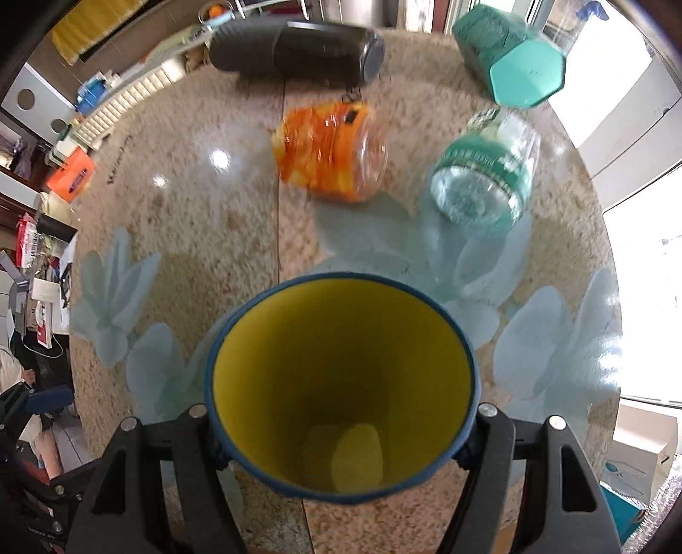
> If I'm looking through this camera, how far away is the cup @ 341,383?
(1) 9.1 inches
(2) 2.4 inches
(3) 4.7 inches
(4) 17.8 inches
3
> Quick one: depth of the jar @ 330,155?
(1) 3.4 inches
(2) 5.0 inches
2
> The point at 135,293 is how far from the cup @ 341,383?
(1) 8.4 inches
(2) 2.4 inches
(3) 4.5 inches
1
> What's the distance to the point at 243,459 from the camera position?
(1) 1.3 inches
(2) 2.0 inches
2
